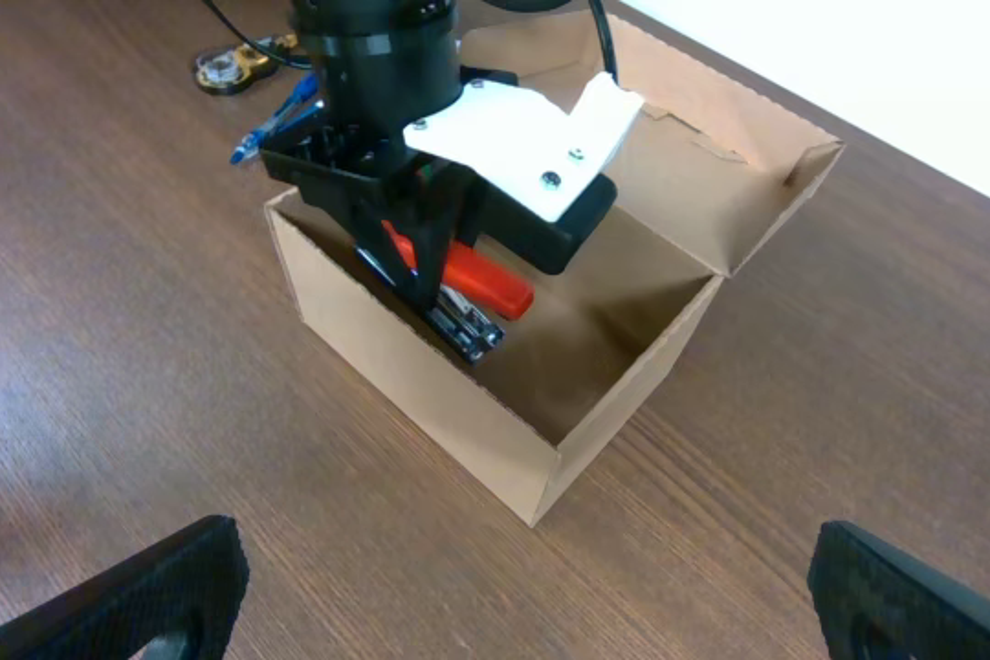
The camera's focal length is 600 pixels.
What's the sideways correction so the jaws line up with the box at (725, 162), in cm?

right 12.5

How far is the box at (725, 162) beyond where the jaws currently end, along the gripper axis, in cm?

32.8

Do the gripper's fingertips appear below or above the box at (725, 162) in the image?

below

